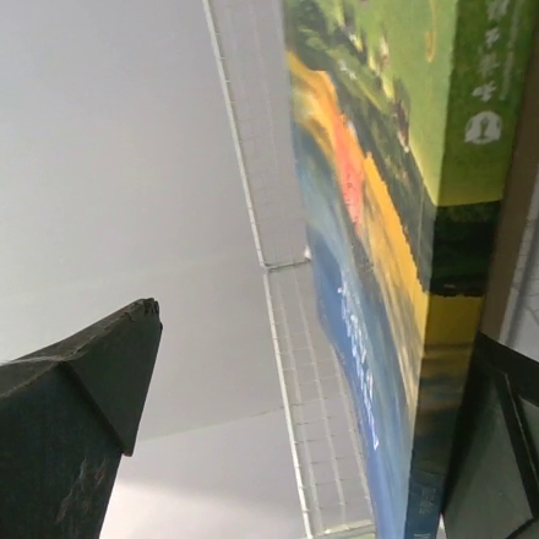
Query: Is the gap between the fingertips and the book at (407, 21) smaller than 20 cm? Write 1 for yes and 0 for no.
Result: 1
